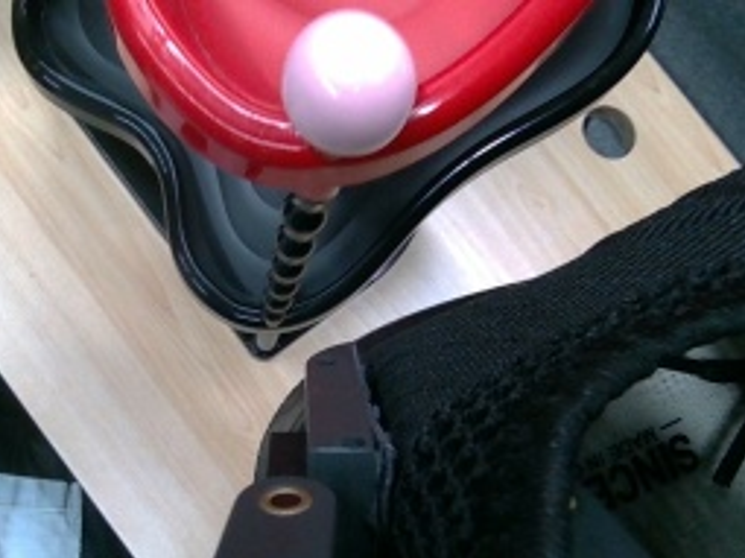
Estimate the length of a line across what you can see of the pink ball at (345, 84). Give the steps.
True span ≈ 3.0 cm
Endpoints: (281, 84), (416, 84)
Span in pixels = 416 - 281 = 135 px
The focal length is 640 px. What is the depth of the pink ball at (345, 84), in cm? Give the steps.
Distance = focal length × true span / span in pixels = 640 × 3.0 / 135 = 14.2 cm
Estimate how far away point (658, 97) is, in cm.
55.2
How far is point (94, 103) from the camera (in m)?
0.38
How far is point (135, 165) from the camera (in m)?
0.45
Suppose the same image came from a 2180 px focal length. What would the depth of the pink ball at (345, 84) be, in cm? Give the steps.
Distance = focal length × true span / span in pixels = 2180 × 3.0 / 135 = 48.4 cm
